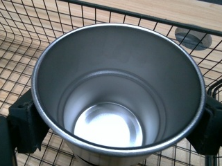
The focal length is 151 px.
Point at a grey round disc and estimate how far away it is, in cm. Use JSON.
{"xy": [193, 38], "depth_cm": 20.7}
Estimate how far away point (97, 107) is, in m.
0.122
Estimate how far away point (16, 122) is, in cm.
6.7
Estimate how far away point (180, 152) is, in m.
0.142
